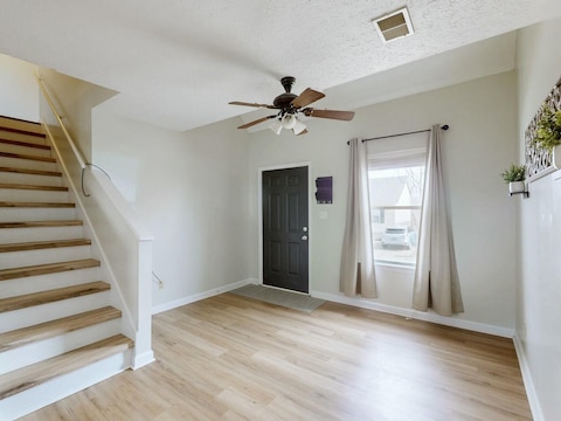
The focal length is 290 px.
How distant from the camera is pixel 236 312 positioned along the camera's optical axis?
373 centimetres

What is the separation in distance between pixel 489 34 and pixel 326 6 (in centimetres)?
112

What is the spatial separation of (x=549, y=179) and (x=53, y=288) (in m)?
3.68

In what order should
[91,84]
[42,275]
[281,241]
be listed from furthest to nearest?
[281,241], [91,84], [42,275]

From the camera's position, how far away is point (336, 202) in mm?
4225

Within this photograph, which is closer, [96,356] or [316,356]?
[96,356]

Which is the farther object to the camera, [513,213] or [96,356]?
[513,213]

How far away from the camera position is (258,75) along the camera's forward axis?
93.5 inches

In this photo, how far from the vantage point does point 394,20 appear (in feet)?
5.68

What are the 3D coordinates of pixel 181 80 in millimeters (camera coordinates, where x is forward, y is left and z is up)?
(2376, 853, 1110)

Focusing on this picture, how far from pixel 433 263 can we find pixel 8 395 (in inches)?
155

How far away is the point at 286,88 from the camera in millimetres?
2457

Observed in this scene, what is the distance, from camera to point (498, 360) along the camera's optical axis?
2.73 m

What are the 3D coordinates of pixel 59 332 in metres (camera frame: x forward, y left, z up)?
(2.10, 1.75, -0.96)

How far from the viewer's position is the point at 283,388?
221 centimetres

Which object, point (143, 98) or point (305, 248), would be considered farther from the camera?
point (305, 248)

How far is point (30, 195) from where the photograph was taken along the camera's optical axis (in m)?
3.10

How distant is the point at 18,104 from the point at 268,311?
5250mm

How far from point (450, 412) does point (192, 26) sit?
9.86 ft

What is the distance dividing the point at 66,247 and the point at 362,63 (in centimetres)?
323

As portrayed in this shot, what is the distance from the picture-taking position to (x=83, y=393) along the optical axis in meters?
2.02

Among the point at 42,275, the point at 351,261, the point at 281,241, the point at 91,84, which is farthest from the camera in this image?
the point at 281,241

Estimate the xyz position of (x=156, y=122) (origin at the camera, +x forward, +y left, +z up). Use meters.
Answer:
(3.50, 1.59, 1.12)
